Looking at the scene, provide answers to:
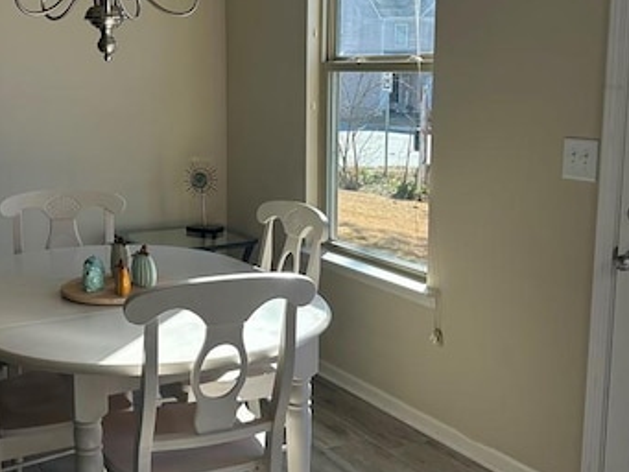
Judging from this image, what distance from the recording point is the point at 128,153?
167 inches

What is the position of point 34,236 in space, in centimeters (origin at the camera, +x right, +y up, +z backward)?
(-134, -1, -404)

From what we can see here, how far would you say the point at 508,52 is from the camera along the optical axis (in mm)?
2844

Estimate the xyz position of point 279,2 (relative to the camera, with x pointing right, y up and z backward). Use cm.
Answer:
(-16, 107, -393)

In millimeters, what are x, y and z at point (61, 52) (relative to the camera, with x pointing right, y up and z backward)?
(-1184, 860, -3958)

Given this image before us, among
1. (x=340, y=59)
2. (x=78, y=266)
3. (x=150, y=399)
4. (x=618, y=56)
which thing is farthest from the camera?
(x=340, y=59)

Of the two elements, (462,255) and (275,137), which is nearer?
(462,255)

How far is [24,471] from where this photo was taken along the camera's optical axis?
298 cm

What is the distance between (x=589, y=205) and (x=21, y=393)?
1.77 meters

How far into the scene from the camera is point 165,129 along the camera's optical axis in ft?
14.2

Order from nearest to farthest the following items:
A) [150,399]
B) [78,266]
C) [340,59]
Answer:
[150,399] → [78,266] → [340,59]

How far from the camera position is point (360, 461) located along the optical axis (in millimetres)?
3120

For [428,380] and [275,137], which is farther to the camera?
[275,137]

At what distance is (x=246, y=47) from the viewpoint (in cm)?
423

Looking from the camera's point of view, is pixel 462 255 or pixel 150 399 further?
pixel 462 255

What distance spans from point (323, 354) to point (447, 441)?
83 centimetres

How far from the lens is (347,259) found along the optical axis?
3787 mm

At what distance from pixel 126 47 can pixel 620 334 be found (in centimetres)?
265

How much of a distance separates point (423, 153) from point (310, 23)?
0.86m

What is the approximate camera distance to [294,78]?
3.89 meters

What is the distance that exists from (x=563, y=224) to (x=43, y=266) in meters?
1.70

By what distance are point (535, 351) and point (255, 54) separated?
2.05 metres

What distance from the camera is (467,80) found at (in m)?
3.02
